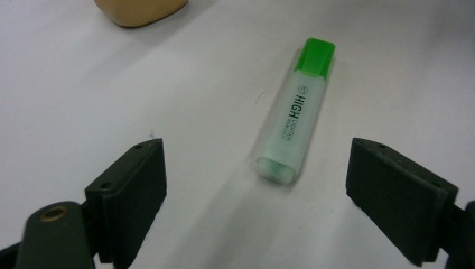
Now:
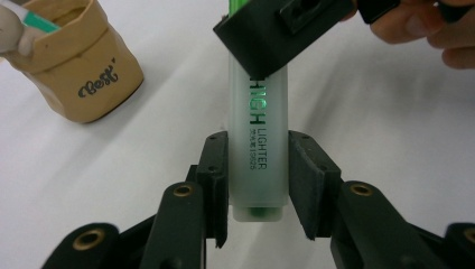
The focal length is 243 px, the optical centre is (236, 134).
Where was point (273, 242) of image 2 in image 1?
[318, 141]
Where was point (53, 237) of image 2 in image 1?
[99, 116]
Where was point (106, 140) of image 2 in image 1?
[151, 45]
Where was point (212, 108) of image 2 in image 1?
[259, 35]
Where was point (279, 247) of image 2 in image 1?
[323, 144]
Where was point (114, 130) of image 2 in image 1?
[159, 38]
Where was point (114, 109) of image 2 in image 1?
[158, 20]
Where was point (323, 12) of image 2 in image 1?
moved
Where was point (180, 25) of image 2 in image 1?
out of view
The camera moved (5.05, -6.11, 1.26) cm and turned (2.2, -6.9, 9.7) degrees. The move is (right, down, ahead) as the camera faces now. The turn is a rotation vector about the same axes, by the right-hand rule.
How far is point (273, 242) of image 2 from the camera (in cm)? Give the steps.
Match in image 1: (318, 141)
Lens distortion: small
Corrected for the turn = (318, 141) rotated by (-2.2, 6.9, -9.7) degrees = (353, 134)
Parallax in y = 134 - 242 = -108 px
Pixels from centre = 134 - 134 = 0 px
Depth = (focal length * move down - pixels from centre * move ahead) / parallax = (243 * (-6.11) - 0 * 1.26) / (-108) = (-1484.73 - 0) / (-108) = -1484.73 / (-108) = 13.7 cm
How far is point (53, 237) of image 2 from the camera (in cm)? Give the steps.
Match in image 1: (99, 116)
Lens distortion: small
Corrected for the turn = (99, 116) rotated by (-2.2, 6.9, -9.7) degrees = (135, 146)
Parallax in y = 146 - 237 = -91 px
Pixels from centre = 146 - 134 = 12 px
Depth = (focal length * move down - pixels from centre * move ahead) / parallax = (243 * (-6.11) - 12 * 1.26) / (-91) = (-1484.73 - 15.12) / (-91) = -1499.85 / (-91) = 16.5 cm
